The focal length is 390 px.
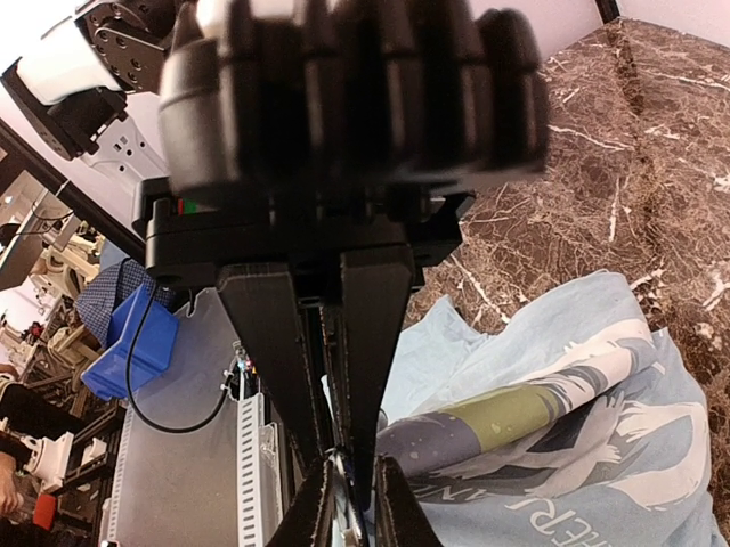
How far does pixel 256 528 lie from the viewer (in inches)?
13.59

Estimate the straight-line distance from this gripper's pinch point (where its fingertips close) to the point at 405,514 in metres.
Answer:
0.029

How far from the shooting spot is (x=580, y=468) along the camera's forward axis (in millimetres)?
184

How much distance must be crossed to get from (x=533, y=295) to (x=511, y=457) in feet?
0.545

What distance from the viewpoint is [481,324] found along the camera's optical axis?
0.346 m

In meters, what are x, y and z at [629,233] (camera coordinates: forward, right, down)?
(0.296, 0.252, -0.038)

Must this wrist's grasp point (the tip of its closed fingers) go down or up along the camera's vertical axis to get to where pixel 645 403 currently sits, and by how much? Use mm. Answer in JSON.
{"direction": "down", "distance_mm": 27}

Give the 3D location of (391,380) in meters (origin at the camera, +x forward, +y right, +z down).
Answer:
(0.365, 0.036, 0.101)

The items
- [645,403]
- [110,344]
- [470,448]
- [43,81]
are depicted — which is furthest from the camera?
[110,344]

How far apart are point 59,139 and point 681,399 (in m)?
0.540

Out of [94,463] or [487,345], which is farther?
[94,463]

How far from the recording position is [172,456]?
19.79 inches

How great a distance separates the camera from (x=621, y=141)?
35.5 cm

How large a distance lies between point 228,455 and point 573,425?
1.301 ft

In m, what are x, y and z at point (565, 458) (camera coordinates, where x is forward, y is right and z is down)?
(0.191, 0.125, 0.110)

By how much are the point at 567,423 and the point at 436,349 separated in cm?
16.5

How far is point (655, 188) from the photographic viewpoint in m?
0.299

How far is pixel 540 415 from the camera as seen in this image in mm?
154

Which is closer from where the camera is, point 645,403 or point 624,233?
point 645,403

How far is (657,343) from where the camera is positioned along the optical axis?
0.201 meters

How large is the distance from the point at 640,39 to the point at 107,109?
73.3 centimetres

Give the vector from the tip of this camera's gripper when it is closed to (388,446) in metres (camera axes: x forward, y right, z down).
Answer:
(0.043, 0.012, 0.013)

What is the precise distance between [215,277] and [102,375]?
0.747 m

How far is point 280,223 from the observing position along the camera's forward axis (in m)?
0.098

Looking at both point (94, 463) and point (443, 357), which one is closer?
point (443, 357)

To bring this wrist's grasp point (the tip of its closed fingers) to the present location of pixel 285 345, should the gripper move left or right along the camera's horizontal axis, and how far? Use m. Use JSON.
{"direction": "left", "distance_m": 0.018}

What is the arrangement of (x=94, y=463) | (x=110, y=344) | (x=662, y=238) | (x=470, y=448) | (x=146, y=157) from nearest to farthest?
(x=470, y=448), (x=662, y=238), (x=146, y=157), (x=94, y=463), (x=110, y=344)
